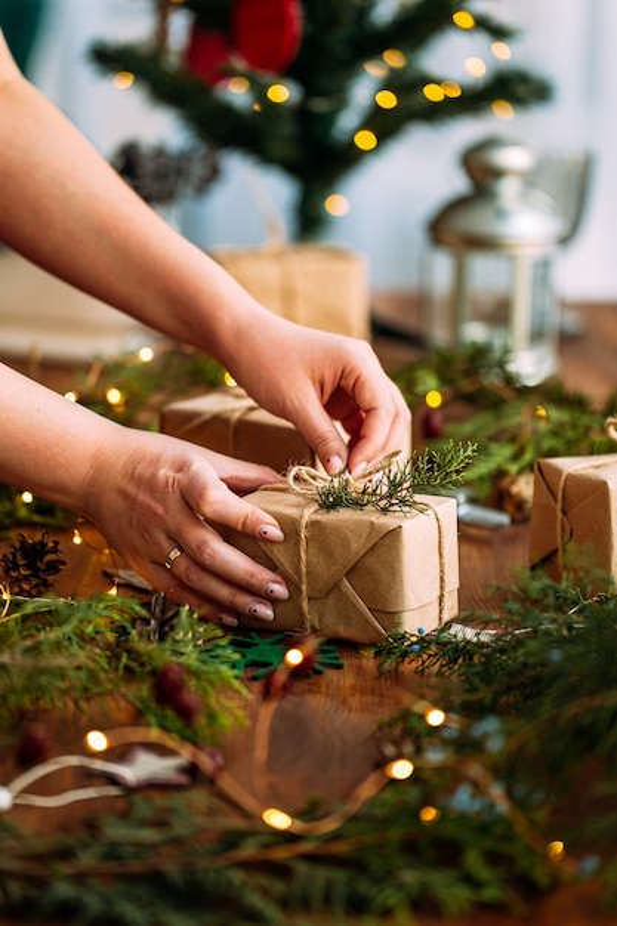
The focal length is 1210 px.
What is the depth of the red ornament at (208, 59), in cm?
202.9
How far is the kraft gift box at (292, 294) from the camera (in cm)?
183.5
